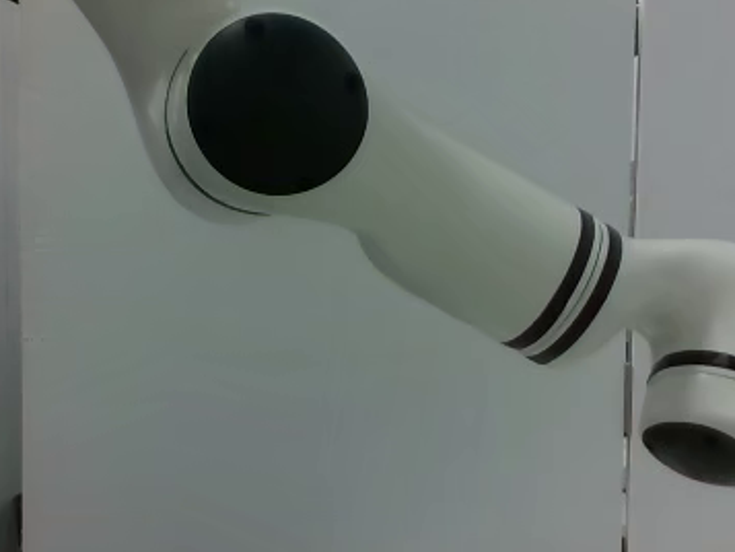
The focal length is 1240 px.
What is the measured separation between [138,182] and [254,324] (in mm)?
116

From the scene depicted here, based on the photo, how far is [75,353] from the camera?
0.80m

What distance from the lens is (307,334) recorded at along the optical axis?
0.79m

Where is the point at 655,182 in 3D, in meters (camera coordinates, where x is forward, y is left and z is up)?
(0.772, -0.176, 0.057)

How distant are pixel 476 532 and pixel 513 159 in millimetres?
238

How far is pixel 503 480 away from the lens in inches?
31.23

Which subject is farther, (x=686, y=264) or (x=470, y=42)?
(x=470, y=42)

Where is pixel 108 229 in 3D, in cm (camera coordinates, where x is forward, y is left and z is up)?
(79.3, 16.6, 3.0)

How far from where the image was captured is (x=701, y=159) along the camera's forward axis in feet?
2.53

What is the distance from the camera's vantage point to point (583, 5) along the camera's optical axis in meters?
0.77

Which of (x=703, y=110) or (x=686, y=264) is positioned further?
(x=703, y=110)

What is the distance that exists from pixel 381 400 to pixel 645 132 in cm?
23.2

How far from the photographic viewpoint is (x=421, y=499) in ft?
2.61

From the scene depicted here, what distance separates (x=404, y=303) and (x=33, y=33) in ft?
0.95

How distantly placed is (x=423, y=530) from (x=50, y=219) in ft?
1.02

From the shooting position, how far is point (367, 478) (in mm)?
797

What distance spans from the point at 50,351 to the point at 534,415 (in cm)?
31.3

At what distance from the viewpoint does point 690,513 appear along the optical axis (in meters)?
0.79

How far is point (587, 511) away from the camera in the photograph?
0.79 m

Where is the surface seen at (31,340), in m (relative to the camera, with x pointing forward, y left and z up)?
(0.801, 0.217, -0.042)

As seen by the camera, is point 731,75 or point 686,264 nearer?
point 686,264
